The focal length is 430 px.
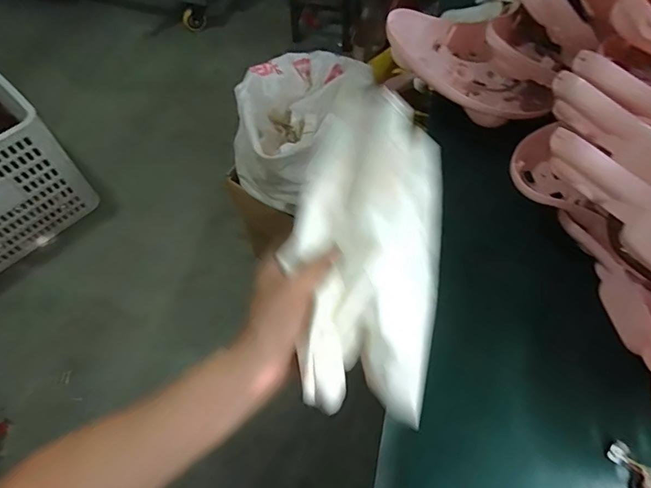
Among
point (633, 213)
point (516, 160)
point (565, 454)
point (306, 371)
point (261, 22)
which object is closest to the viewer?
point (306, 371)

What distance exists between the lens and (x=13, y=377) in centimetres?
142.3

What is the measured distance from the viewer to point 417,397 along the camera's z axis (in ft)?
1.19

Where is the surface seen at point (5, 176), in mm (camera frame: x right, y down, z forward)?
(-862, -184, 1219)

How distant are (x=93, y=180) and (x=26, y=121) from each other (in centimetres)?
89.0

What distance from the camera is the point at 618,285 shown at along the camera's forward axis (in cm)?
45.2

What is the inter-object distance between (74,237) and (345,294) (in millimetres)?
1379

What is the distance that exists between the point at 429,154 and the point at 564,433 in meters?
0.32

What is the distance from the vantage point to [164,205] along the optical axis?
6.745ft

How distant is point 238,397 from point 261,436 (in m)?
0.87

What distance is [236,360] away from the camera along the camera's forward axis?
1.105ft

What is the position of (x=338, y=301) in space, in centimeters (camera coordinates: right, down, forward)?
(1.2, 4.9, 36.0)

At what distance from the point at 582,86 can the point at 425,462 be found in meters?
0.43

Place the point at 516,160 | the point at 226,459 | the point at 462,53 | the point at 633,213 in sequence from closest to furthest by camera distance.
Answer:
the point at 633,213 → the point at 516,160 → the point at 462,53 → the point at 226,459

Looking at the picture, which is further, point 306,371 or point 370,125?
point 370,125

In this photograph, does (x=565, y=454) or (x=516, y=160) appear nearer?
(x=565, y=454)

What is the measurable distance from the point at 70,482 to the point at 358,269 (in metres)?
0.26

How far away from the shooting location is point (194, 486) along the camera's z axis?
108.3 cm

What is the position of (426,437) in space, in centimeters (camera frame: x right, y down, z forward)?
(10.6, 20.1, 43.9)

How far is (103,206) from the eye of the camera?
58.74 inches

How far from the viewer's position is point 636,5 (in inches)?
15.01

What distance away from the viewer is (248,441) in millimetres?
1118
